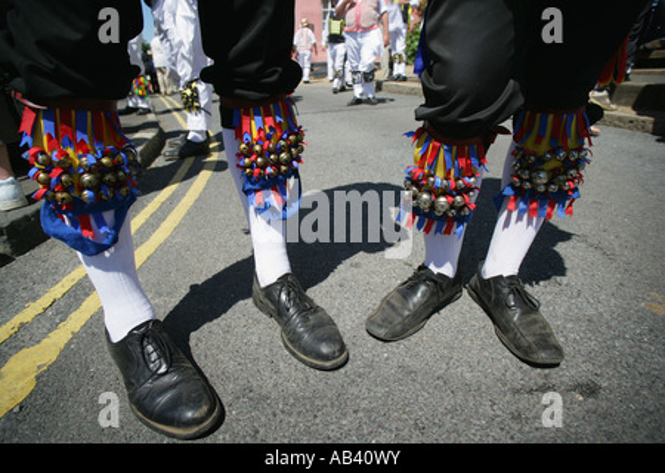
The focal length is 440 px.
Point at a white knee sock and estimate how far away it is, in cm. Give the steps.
Pixel: (259, 225)
Opposite edges: (223, 129), (278, 277)
Apparent size = sqrt((278 - 223)**2 + (277 - 129)**2) = 158 px
Physical size ~ 34.3 cm
Distance = focal length * physical size / apparent size = 440 * 34.3 / 158 = 95.5 cm
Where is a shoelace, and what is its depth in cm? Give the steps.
Pixel: (155, 352)
Opposite edges: (148, 328), (163, 373)
Apparent size = sqrt((163 - 148)**2 + (373 - 328)**2) = 47 px
Physical size ~ 8.8 cm
Distance = focal length * physical size / apparent size = 440 * 8.8 / 47 = 82.4 cm
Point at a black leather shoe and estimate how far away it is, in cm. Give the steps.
Pixel: (164, 383)
Opposite edges: (126, 336), (204, 433)
Apparent size = sqrt((204 - 126)**2 + (433 - 336)**2) = 124 px
Physical size ~ 22.4 cm
Distance = focal length * physical size / apparent size = 440 * 22.4 / 124 = 79.5 cm
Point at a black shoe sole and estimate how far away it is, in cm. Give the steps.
Pixel: (506, 339)
Opposite edges: (466, 287), (551, 367)
Apparent size = sqrt((551 - 466)**2 + (367 - 287)**2) = 117 px
Physical size ~ 22.4 cm
Distance = focal length * physical size / apparent size = 440 * 22.4 / 117 = 84.2 cm
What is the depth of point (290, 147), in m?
0.881
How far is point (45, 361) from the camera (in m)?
0.905
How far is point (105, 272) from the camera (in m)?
0.791
